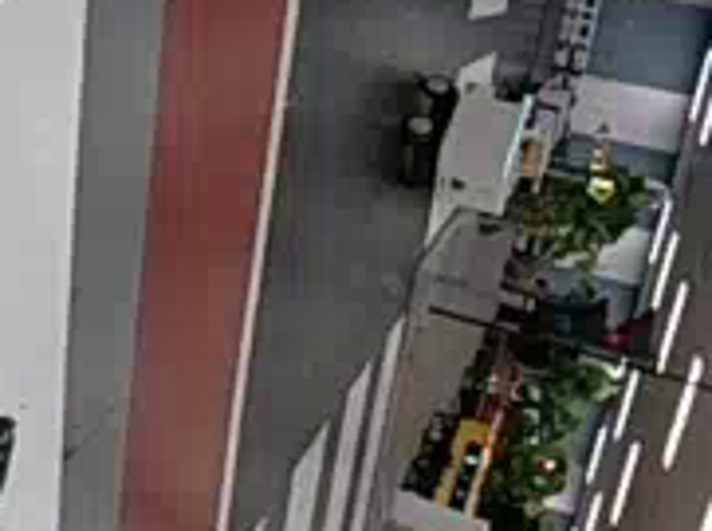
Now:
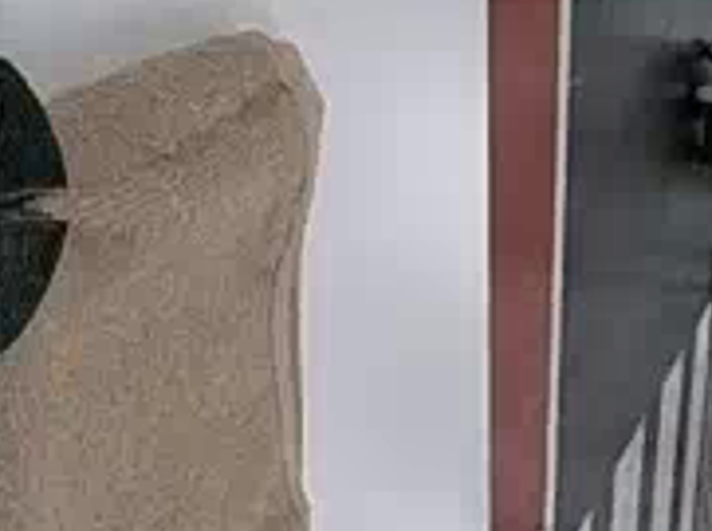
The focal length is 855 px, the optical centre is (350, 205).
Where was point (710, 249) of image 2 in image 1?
[409, 265]
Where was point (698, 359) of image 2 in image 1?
[385, 368]
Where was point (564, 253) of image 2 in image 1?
[264, 267]
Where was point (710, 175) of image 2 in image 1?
[415, 197]
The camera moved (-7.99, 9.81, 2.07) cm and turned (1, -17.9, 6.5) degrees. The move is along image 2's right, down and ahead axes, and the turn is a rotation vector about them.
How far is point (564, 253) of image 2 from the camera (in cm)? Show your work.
In image 1: (264, 267)
Lens distortion: small
With the camera's turn undone = (264, 267) rotated by (-1, 17.9, -6.5) degrees = (542, 278)
Disparity in y = 278 - 253 = 25 px
Pixels from centre = 278 - 205 = 73 px
Depth = (focal length * move down - pixels from centre * move ahead) / disparity = (855 * 9.81 - 73 * 2.07) / 25 = (8387.55 - 151.11) / 25 = 8236.44 / 25 = 329.5 cm
